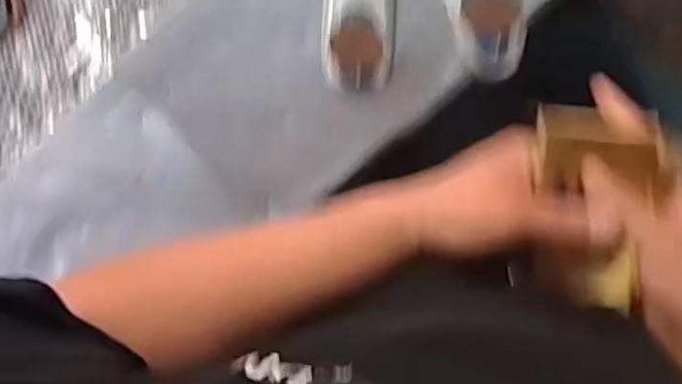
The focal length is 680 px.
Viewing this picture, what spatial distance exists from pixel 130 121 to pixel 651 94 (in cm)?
51.2

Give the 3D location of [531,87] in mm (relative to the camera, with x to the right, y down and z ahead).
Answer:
(184, -103, 658)

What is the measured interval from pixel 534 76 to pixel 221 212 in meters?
0.33

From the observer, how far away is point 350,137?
0.64m

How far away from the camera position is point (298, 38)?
0.64m

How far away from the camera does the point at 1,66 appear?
2.303ft

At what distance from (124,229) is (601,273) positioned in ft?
1.46

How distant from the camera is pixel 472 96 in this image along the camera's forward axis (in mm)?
644

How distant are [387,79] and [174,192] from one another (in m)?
0.24

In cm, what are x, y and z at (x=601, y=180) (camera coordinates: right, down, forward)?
(15.7, -0.8, 41.8)

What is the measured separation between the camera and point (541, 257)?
445mm

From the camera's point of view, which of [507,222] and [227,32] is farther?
[227,32]

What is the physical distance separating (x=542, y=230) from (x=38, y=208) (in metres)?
0.52

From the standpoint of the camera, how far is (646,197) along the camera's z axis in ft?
1.39

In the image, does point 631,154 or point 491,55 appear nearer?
point 631,154

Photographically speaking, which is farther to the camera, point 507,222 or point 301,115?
point 301,115

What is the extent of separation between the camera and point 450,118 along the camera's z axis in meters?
0.65

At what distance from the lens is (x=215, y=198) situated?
658 mm

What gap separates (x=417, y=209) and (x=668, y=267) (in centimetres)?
15.1

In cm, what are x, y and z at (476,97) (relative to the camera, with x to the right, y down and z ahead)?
(12.9, -9.1, 64.5)

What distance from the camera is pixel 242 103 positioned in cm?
64.8
